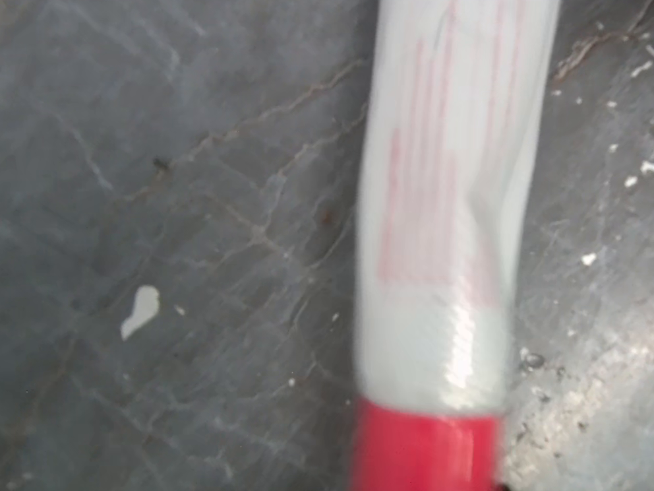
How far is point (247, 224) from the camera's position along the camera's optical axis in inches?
4.32

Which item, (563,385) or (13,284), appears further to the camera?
(13,284)

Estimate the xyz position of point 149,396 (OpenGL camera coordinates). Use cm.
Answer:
(-3.7, -3.1, -10.9)

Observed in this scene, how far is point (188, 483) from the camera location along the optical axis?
10.5 centimetres

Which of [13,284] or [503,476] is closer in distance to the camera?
[503,476]

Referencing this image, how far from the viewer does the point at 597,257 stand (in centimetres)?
9.6

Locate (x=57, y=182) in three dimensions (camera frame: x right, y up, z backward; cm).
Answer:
(-5.8, 1.3, -11.7)

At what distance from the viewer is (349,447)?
0.10 metres

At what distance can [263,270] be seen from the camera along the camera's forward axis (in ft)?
0.35

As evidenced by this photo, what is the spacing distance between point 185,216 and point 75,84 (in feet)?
0.12

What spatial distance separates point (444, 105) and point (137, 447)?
94mm

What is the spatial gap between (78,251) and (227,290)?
0.109 ft

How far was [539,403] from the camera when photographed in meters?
0.10

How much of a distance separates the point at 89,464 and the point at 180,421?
0.065ft

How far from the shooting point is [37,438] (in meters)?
0.11

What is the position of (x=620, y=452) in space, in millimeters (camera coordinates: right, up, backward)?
(69, -46, -91)

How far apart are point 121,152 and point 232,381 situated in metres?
0.06

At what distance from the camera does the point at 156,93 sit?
0.12 metres

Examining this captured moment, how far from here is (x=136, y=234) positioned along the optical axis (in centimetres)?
11.3

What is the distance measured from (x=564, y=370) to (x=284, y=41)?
10.0cm
